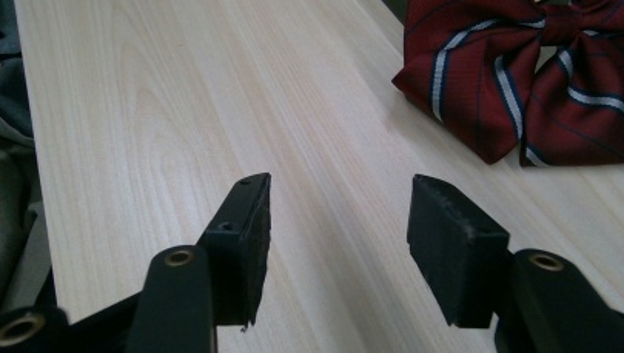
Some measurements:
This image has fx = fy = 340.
Which of pixel (493, 238) and pixel (85, 267) is at the front, depth-wise? Tell me briefly.
That would be pixel (493, 238).
Is pixel (526, 207) or pixel (385, 82) the nearer one? Tell me briefly.
It looks like pixel (526, 207) is nearer.
Camera-to-pixel (287, 202) range? Tell me briefly.
Somewhere near 16.8 cm.
How far into the scene is pixel (219, 194), counting from the camera? Tell me briefly.
Depth: 17.2 cm.
Find the depth of pixel (472, 110). Tell me briefly.
Roughly 15.2 cm from the viewpoint.
